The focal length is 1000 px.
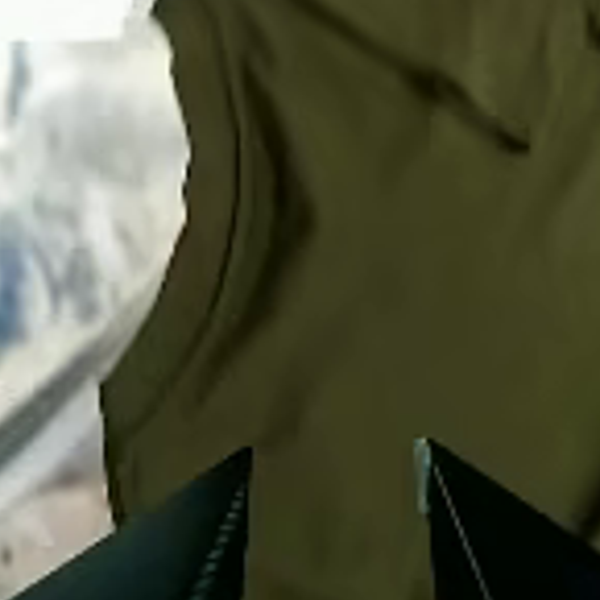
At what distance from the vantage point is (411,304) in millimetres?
402

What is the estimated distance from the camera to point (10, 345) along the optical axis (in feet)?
1.026

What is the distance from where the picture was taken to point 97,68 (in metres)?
0.317

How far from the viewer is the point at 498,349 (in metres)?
0.437

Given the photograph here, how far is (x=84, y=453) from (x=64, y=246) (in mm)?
70

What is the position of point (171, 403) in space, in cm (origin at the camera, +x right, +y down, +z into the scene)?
(-4.5, 3.6, 34.8)

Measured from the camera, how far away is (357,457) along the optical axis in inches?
15.50

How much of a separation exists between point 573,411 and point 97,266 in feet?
0.838

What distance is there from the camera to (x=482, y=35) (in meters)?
0.405

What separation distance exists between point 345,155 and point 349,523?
0.145 metres

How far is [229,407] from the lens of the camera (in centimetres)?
36.2

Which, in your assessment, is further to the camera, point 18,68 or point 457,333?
point 457,333

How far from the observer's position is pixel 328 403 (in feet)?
1.251

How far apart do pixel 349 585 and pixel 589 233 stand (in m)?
0.196

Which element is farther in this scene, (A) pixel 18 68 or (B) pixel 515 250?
(B) pixel 515 250

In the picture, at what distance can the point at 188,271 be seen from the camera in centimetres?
34.1

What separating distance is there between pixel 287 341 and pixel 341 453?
5.2cm

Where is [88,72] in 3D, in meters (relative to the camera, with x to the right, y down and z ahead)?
(-0.066, -0.071, 0.316)

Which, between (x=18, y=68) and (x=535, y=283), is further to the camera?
(x=535, y=283)

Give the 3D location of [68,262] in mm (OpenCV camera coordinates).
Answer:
(-74, -12, 319)

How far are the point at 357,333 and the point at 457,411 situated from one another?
0.227 ft
